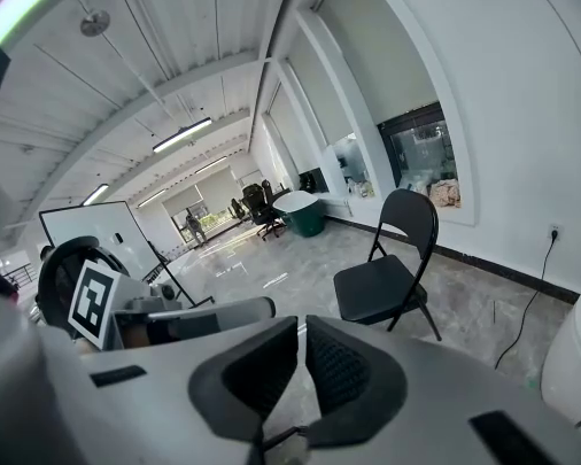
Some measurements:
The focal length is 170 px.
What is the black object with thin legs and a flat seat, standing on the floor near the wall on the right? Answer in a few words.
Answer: A folding chair
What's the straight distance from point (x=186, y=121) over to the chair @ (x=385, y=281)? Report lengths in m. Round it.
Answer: 4.1 meters
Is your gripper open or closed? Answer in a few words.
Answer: Nearly closed, with a small gap
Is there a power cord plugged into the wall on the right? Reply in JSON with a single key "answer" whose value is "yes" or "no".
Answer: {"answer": "yes"}
